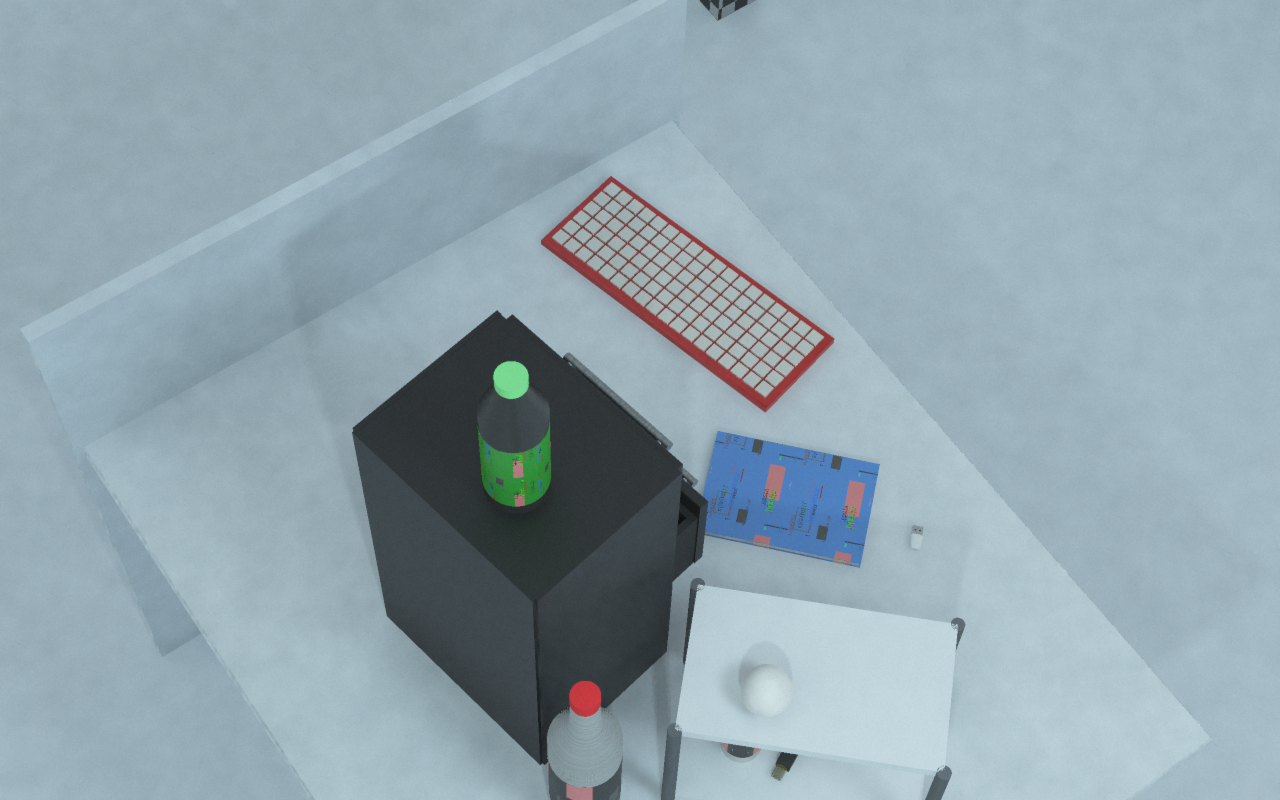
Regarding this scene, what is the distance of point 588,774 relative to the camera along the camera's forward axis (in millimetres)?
2153

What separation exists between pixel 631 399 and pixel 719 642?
45.4cm

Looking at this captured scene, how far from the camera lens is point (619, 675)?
2343 millimetres

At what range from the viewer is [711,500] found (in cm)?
250.5

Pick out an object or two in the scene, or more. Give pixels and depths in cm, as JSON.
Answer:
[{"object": "plug", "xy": [916, 538], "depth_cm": 248.8}]

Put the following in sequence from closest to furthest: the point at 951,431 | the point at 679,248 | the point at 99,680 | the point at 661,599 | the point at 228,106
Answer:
the point at 661,599 → the point at 679,248 → the point at 99,680 → the point at 951,431 → the point at 228,106

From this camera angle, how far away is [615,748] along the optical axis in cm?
215.7

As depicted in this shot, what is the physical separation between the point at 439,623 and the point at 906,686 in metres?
0.49

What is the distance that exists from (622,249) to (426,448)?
0.67 meters

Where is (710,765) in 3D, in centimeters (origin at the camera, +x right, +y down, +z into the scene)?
(7.6, 39.3, 234.4)

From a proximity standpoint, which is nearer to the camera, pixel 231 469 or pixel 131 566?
pixel 231 469

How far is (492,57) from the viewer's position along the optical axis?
3.60 m

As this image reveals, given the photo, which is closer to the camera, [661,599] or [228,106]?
[661,599]

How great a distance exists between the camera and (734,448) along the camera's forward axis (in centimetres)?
254.0

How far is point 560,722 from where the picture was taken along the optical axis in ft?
7.05

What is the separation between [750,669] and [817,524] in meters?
0.37

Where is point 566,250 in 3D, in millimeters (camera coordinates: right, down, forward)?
(-90, -183, 2668)

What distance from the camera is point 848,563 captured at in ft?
8.13
